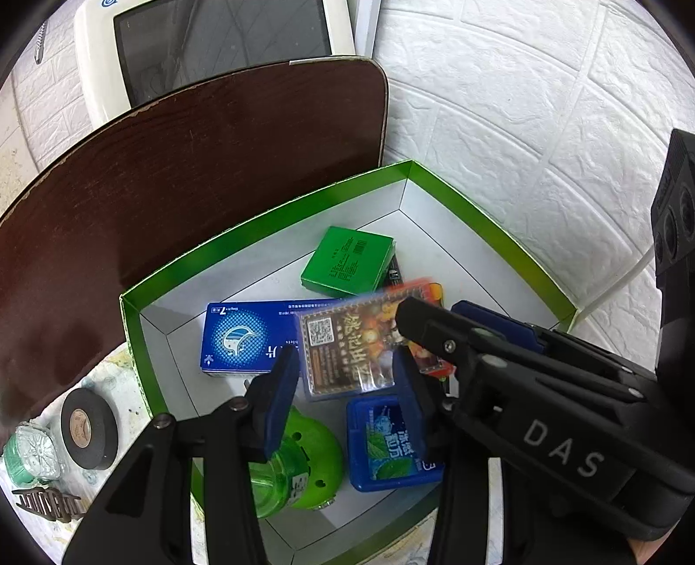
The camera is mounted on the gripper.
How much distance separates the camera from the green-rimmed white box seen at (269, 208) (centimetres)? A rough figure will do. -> 19
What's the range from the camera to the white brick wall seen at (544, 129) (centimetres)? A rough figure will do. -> 12
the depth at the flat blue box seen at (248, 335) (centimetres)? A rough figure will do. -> 18
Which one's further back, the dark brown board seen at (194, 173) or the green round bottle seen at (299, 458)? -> dark brown board
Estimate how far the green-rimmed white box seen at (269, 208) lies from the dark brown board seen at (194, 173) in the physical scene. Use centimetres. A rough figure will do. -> 7
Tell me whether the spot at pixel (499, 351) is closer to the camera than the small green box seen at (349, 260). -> yes
